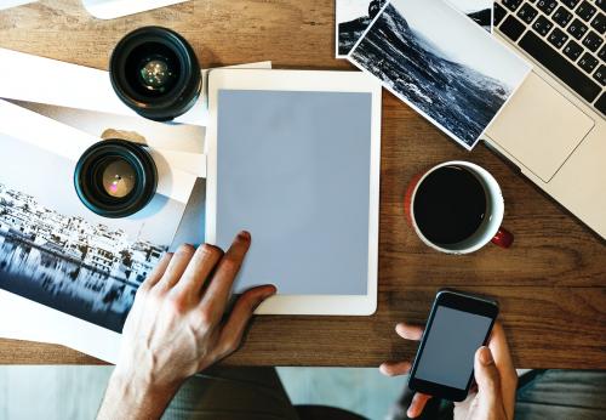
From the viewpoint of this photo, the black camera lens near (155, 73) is 874 millimeters away.
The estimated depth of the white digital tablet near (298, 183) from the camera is 911 millimeters.
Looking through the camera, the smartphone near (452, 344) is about 899 millimeters away.
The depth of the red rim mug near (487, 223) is 880 millimeters.
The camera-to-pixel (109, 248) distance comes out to 914 millimeters.
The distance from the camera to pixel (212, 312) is 887 millimeters.
